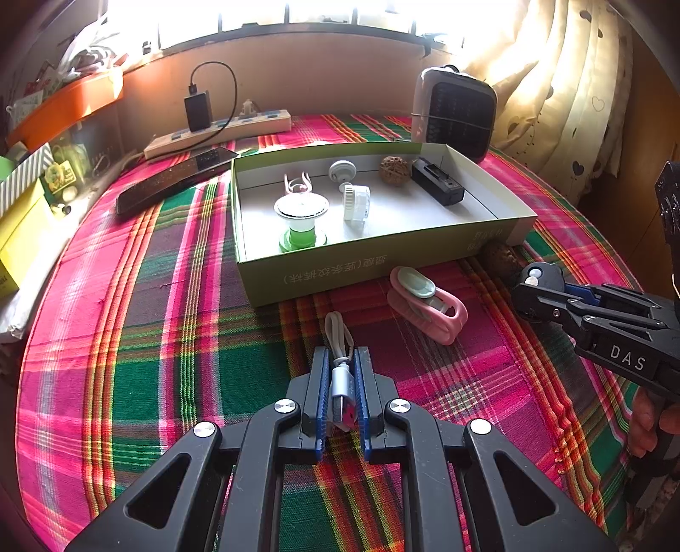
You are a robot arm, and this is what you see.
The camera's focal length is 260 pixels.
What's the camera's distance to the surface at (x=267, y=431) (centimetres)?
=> Close to 6.5 cm.
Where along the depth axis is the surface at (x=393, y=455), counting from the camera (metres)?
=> It's about 0.064 m away.
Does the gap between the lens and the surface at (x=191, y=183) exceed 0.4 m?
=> no
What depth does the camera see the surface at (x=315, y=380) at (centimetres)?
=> Depth: 9.3 cm.
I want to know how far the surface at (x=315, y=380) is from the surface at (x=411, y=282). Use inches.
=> approx 2.9 in
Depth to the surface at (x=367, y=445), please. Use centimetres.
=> Looks like 6.6 cm.
